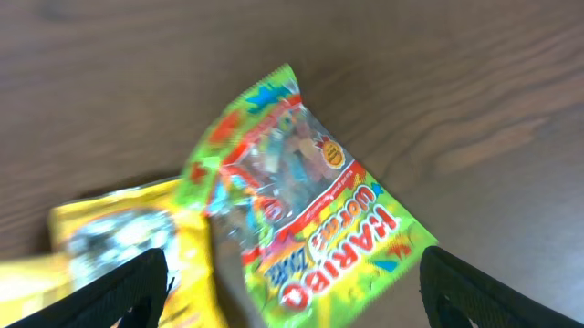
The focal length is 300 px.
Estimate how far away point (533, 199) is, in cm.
25.1
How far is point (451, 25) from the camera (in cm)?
27.5
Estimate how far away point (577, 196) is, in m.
0.253
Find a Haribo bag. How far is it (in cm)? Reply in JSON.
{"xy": [329, 235], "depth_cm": 22.3}
